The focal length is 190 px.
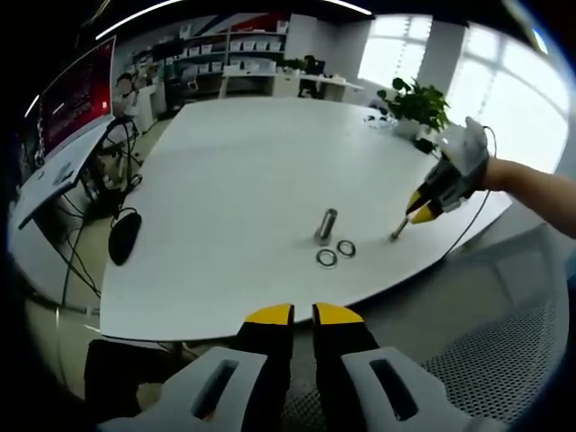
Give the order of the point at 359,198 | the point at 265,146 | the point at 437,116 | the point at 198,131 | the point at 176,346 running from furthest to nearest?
1. the point at 437,116
2. the point at 198,131
3. the point at 265,146
4. the point at 359,198
5. the point at 176,346

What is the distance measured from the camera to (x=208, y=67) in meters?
2.79

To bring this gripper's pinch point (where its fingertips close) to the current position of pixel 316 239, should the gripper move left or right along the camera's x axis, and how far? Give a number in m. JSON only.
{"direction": "right", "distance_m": 0.033}

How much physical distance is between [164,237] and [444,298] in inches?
21.85

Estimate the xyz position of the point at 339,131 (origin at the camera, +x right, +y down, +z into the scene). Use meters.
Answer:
(0.168, -0.359, 0.713)

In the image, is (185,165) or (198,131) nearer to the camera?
(185,165)

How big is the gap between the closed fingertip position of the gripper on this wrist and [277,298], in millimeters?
146

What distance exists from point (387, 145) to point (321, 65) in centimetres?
320.7

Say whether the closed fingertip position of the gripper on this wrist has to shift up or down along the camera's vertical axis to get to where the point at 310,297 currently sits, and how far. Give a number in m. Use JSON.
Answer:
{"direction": "down", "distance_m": 0.063}

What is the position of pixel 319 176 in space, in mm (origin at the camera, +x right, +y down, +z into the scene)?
(50, -105, 462)

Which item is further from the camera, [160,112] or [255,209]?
[160,112]

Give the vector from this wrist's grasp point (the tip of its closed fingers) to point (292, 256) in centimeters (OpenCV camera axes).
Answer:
(-0.7, 1.0, 17.9)

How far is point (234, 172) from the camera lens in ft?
1.41

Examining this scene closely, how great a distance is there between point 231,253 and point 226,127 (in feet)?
1.75

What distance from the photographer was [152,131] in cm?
216.5

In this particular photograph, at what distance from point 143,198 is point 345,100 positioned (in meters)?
3.52

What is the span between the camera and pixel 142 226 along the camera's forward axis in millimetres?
288

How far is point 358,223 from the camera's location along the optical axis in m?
0.37

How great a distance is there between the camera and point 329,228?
0.30m

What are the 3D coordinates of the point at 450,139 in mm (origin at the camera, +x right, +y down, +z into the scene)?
(207, -109, 182)

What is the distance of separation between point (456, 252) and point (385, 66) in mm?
4654

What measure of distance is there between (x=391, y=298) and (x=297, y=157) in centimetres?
42.0

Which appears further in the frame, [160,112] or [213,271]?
[160,112]

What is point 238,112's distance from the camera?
739 millimetres

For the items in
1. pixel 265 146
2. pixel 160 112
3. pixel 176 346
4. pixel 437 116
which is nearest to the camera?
pixel 176 346

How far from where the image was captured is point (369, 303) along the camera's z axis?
269 millimetres

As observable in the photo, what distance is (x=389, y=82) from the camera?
3170mm
